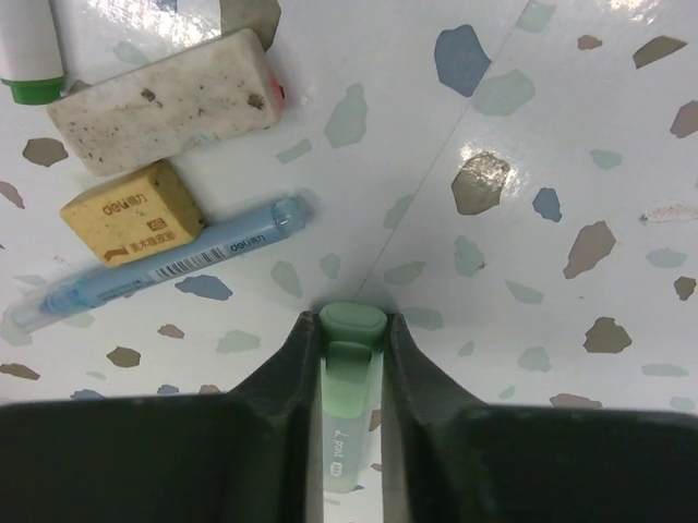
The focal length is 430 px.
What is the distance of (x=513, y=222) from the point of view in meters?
0.12

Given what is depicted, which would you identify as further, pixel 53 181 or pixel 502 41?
pixel 53 181

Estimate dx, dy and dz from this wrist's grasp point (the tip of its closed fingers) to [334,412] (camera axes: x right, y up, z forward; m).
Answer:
(-0.007, -0.034, 0.004)

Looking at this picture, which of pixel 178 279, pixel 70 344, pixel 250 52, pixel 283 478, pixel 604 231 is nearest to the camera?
pixel 283 478

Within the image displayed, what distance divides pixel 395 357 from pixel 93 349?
0.463ft

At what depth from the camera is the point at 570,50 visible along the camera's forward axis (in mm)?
95

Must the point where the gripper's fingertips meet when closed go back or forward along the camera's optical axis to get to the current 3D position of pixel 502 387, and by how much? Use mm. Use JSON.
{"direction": "forward", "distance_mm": 20}

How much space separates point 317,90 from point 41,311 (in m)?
0.13

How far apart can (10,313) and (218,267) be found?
9.6cm

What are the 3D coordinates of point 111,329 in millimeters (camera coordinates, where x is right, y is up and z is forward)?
(-97, -24, 168)

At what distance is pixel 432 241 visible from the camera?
5.12 inches

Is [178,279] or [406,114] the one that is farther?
[178,279]

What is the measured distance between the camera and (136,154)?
10.7 cm

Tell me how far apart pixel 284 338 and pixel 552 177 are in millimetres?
107

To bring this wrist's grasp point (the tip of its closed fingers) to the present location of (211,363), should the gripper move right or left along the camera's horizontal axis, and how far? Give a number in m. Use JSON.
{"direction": "left", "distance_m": 0.059}

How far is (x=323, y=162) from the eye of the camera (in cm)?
11.7

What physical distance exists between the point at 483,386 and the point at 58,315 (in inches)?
6.30

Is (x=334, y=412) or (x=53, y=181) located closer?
(x=53, y=181)

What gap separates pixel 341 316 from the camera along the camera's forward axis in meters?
0.14

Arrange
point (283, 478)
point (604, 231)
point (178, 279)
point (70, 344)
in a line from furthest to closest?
point (70, 344) > point (178, 279) > point (604, 231) > point (283, 478)

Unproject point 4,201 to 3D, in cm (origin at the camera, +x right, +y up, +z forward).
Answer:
(-11.1, 2.1, 13.4)

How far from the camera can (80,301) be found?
14.3 cm

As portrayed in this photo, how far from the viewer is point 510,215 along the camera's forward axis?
12.2 cm

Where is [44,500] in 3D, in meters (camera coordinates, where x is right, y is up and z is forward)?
(-0.022, -0.016, 0.030)

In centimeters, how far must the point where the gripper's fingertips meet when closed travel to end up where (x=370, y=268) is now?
2.2

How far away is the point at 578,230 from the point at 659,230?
0.073ft

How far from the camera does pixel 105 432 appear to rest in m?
0.03
